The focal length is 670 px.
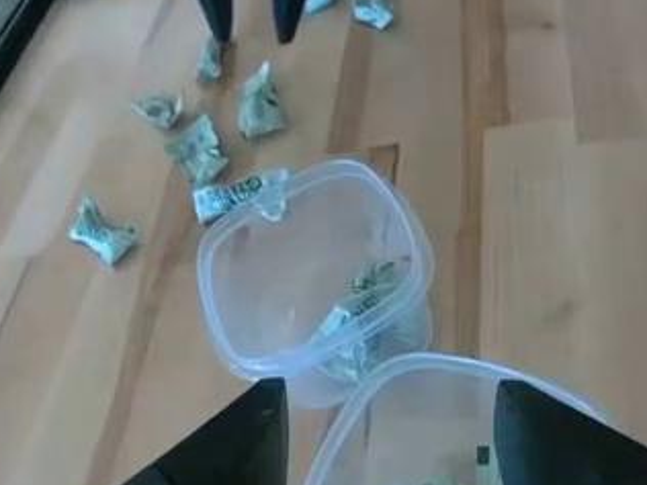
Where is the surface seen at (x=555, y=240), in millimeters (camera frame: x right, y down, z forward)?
(100, -1, 284)

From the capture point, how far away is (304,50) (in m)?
0.441

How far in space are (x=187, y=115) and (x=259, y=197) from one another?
121mm

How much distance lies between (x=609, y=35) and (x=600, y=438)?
1.051 ft

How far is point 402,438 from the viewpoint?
0.825 ft

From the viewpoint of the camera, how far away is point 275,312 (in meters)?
0.313

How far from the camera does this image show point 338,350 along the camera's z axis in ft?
0.741

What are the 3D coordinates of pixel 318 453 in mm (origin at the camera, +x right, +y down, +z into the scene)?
(-2, 84, 260)

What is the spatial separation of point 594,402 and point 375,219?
13.7 centimetres

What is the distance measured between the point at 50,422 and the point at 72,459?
0.029 meters

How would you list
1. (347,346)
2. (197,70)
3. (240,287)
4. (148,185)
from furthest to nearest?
(197,70) > (148,185) > (240,287) > (347,346)

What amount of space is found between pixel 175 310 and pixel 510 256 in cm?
16.7

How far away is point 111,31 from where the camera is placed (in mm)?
555

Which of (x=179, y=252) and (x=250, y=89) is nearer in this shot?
(x=179, y=252)

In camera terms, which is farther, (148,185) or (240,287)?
(148,185)

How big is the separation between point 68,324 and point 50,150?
0.170m

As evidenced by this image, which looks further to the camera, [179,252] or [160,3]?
[160,3]

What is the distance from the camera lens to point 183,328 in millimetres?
329

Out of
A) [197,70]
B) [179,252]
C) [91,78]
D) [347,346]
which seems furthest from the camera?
[91,78]

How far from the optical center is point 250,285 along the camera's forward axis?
0.330 meters

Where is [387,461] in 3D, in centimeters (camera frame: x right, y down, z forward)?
(2.5, 8.4, 24.8)

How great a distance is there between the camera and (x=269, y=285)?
32.6 cm

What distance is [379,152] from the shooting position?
1.168 feet
